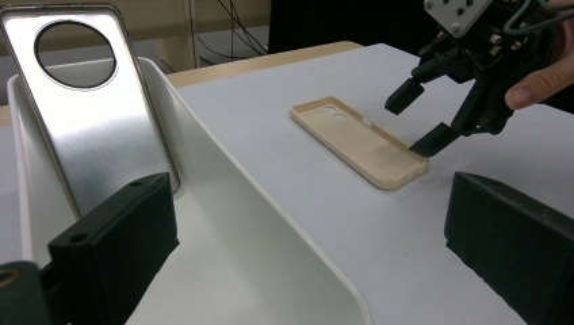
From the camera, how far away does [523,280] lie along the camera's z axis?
0.220ft

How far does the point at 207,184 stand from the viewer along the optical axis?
0.21m

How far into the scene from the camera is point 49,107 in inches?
8.53

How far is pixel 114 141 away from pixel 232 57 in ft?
6.73

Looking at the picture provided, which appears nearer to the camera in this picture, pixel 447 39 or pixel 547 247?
pixel 547 247

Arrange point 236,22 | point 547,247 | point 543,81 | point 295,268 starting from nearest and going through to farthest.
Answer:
point 547,247 < point 295,268 < point 543,81 < point 236,22

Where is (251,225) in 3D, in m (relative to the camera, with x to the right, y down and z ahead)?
(-0.020, 0.036, 0.168)

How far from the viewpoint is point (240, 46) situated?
2.02 meters

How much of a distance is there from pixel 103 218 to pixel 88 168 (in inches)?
7.73

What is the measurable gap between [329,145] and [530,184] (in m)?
0.23

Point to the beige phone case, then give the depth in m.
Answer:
[362, 144], 0.357 m

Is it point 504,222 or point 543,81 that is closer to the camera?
point 504,222

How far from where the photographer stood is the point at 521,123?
429mm

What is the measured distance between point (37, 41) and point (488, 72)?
0.35 m

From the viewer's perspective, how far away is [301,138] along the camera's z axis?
1.160 feet

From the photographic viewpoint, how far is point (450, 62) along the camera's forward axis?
27.2 cm

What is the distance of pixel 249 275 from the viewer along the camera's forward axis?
201 mm

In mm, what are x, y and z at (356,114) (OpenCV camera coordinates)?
(95, -66, 401)
